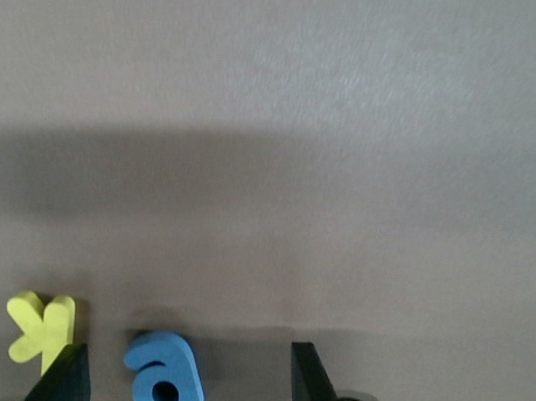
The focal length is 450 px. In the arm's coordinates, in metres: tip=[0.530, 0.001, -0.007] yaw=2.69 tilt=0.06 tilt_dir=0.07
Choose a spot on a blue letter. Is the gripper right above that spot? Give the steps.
Blue letter: at (164, 375)
Where the gripper would land: (188, 360)
Error right in the image ≈ -0.008 m
Error up in the image ≈ -0.004 m
Image right, in the arm's axes = (cos(yaw), sin(yaw)) = (cos(2.69), sin(2.69)) = (-0.900, 0.436)
Image up, in the arm's axes = (-sin(yaw), cos(yaw)) = (-0.436, -0.900)
Move = error right · image right + error up · image up = -0.008 · (-0.900, 0.436) + (-0.004) · (-0.436, -0.900) = (0.009, 0.000) m
New position = tip + move = (0.530, 0.001) + (0.009, 0.000) = (0.539, 0.001) m
Length of the move = √(0.009² + 0.000²) = 0.009 m
Lined up (within 0.02 m)? 0.009 < 0.02, so yes
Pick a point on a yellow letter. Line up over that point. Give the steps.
Yellow letter: at (44, 330)
Where the gripper would land: (188, 360)
Error right in the image ≈ -0.050 m
Error up in the image ≈ 0.014 m
Image right, in the arm's axes = (cos(yaw), sin(yaw)) = (cos(2.69), sin(2.69)) = (-0.900, 0.436)
Image up, in the arm's axes = (-sin(yaw), cos(yaw)) = (-0.436, -0.900)
Move = error right · image right + error up · image up = -0.050 · (-0.900, 0.436) + 0.014 · (-0.436, -0.900) = (0.039, -0.034) m
New position = tip + move = (0.530, 0.001) + (0.039, -0.034) = (0.569, -0.033) m
Length of the move = √(0.039² + (-0.034)²) = 0.052 m
Lined up before moving (within 0.02 m)? 0.052 ≥ 0.02, so no
